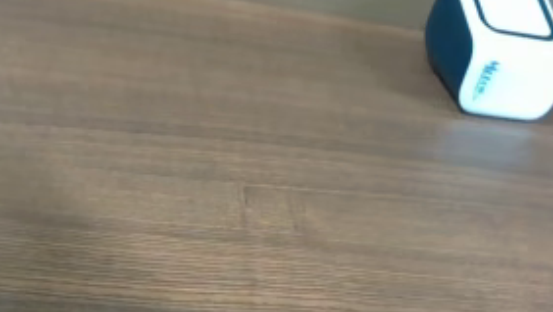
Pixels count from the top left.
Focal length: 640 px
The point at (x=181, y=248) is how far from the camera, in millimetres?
337
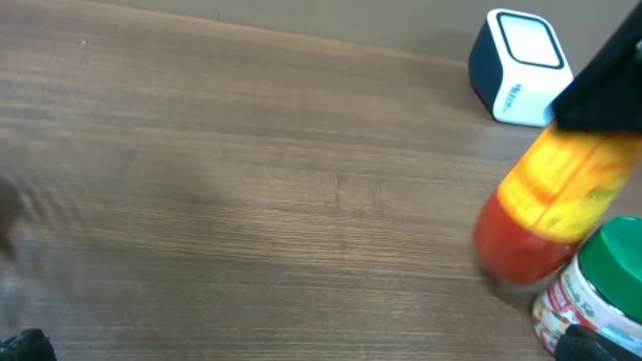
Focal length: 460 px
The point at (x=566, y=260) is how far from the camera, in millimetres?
289
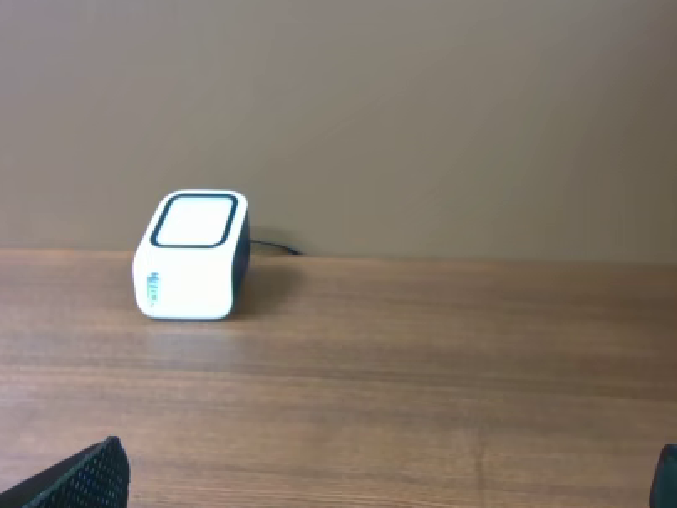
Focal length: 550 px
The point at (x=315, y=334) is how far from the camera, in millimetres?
489
